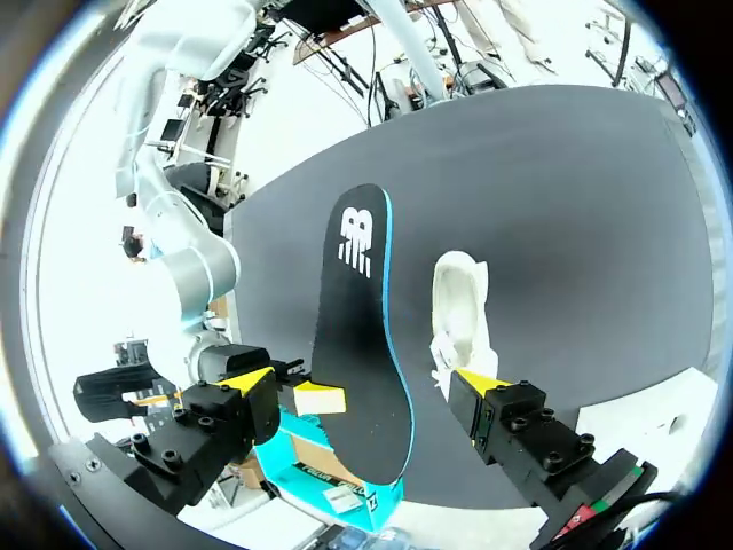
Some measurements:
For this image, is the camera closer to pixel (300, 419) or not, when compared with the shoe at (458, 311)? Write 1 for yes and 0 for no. 0
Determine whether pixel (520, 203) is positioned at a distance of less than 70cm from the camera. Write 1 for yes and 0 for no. 1
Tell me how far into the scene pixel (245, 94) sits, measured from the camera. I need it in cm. About 216.7cm.
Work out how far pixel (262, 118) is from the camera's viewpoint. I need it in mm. About 2117mm.
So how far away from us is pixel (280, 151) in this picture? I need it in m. About 1.880m.
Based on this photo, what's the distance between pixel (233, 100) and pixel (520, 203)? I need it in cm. About 342.8cm.
